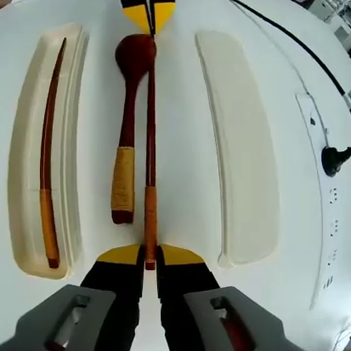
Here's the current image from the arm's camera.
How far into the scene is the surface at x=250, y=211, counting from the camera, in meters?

0.137 m.

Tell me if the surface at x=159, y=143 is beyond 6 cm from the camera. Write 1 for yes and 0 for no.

1

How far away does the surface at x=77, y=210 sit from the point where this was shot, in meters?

0.116 m.

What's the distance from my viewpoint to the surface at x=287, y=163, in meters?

0.151 m.

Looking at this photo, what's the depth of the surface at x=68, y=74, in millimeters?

128 mm.

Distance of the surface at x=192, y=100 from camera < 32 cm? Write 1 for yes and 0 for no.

1

